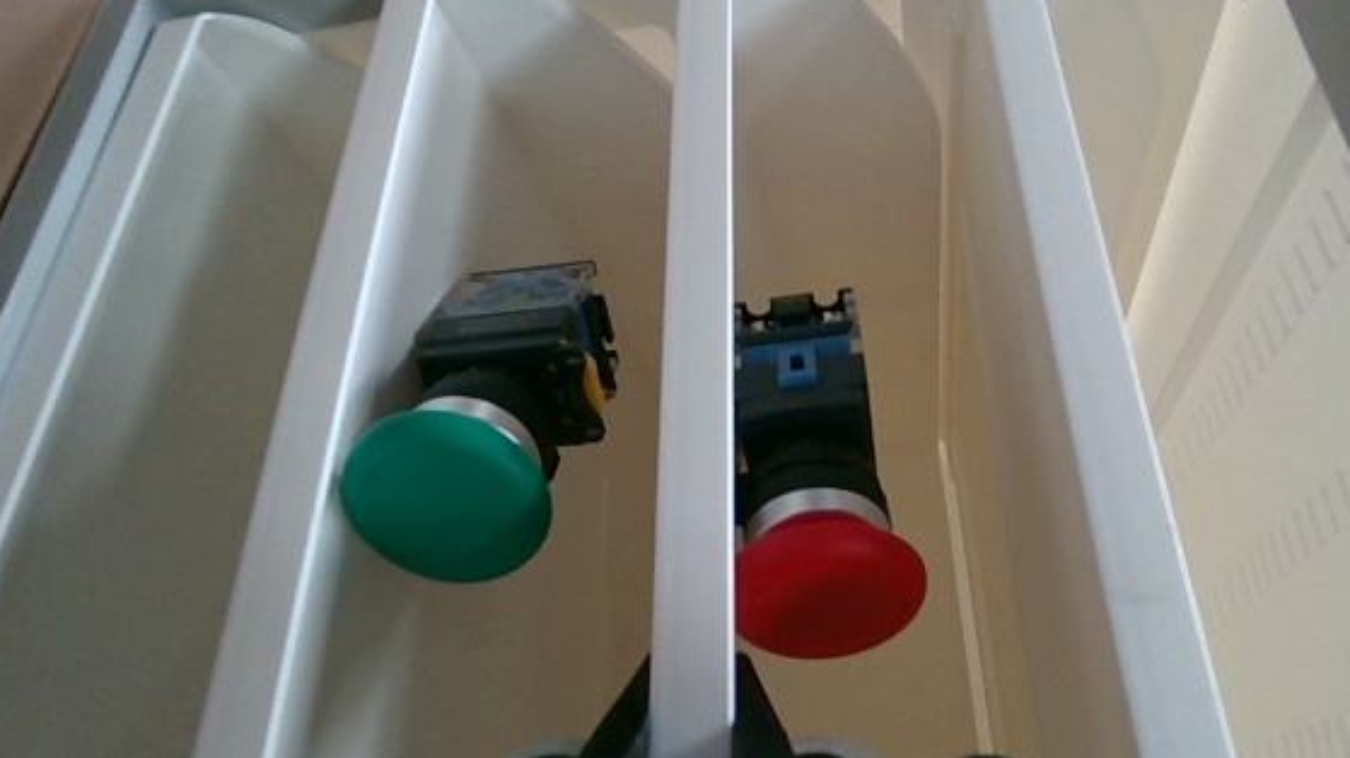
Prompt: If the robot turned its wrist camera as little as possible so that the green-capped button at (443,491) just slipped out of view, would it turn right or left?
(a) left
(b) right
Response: (b) right

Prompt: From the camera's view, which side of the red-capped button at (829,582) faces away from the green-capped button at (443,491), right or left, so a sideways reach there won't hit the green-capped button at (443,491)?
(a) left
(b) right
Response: (b) right

